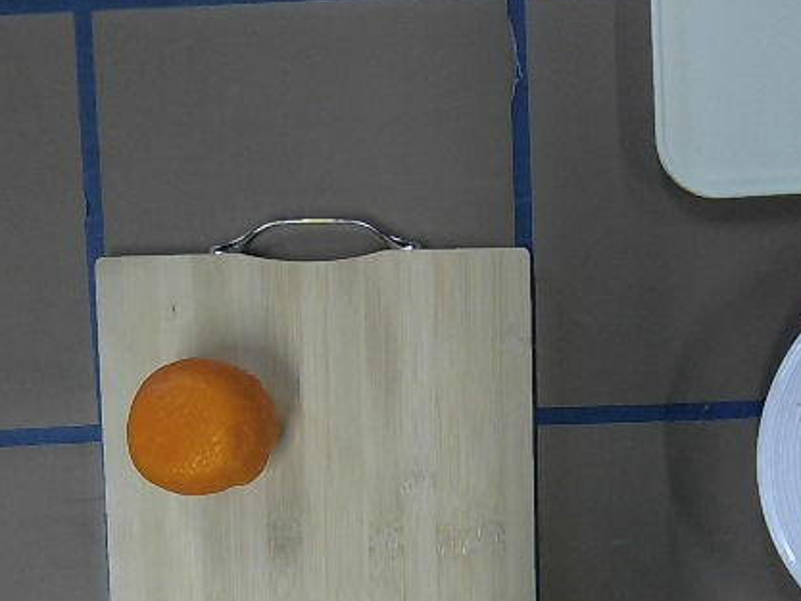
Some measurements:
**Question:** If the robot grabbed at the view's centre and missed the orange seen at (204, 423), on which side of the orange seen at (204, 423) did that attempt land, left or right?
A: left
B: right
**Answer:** B

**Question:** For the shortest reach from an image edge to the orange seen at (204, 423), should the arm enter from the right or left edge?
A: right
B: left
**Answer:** B

